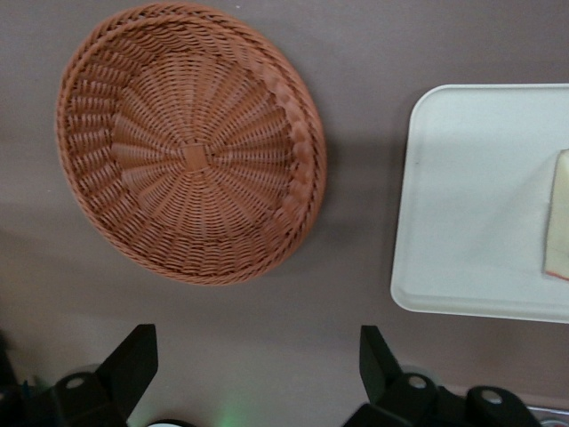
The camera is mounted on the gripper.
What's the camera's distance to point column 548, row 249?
38.4 centimeters
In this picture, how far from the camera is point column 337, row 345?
48.4 centimeters
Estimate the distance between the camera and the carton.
Carton not found
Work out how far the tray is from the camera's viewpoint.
37.6 centimeters
